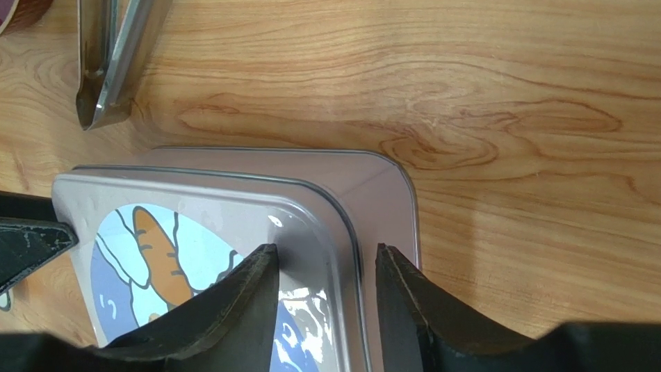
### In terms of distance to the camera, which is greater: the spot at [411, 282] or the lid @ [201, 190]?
The lid @ [201, 190]

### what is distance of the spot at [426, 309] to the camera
0.088 metres

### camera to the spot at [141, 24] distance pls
0.236 metres

